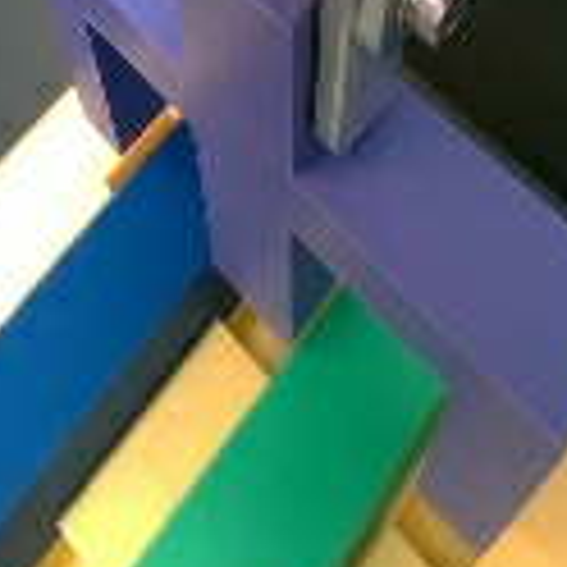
less depth (the spot at 395,317 vs the spot at 112,496) = the spot at 395,317
depth reading for the spot at 230,363 = 234 millimeters
nearer to lens (the spot at 441,436 / the spot at 550,400) = the spot at 550,400
deeper of the spot at 509,441 and the spot at 166,537 = the spot at 166,537
